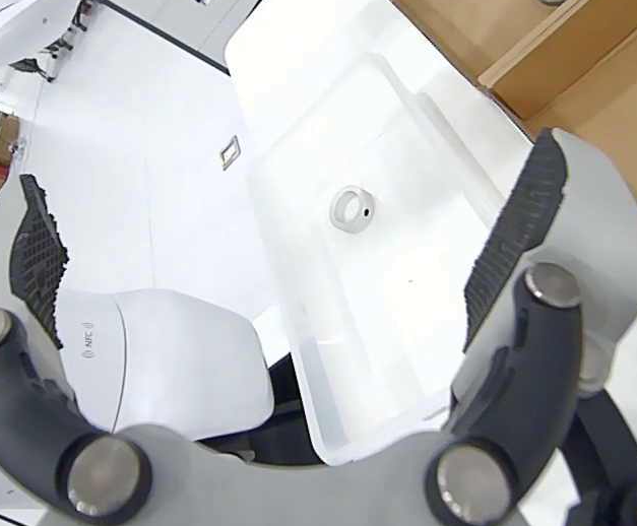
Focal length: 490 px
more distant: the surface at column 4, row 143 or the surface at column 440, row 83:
the surface at column 4, row 143
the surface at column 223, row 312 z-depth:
649 mm
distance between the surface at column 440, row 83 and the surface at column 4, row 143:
5155 mm
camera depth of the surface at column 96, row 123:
3636 mm
